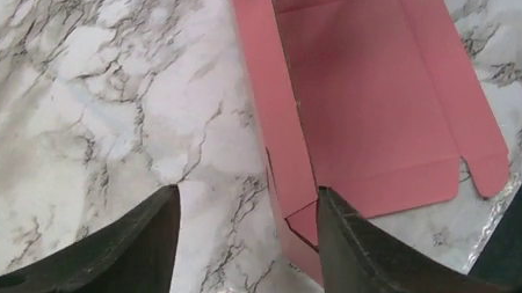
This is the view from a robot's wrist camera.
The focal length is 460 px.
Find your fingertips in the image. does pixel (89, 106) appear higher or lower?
Higher.
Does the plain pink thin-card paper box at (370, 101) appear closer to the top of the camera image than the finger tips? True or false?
True.
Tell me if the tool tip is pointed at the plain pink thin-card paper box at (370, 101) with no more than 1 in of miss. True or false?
False.
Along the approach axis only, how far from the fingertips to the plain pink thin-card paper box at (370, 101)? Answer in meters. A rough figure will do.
0.10
